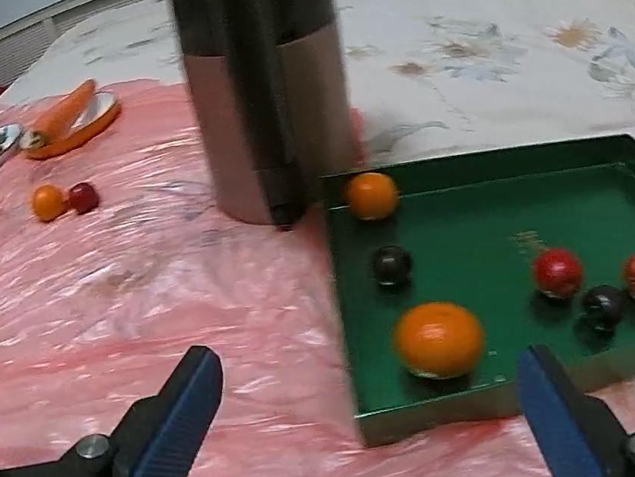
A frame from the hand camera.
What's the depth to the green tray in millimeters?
The camera is 363 millimetres from the green tray.
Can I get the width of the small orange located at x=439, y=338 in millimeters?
Somewhere near 48 millimetres.
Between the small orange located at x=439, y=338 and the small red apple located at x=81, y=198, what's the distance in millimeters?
Close to 388 millimetres.
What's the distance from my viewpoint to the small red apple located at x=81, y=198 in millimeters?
I'd estimate 414 millimetres.
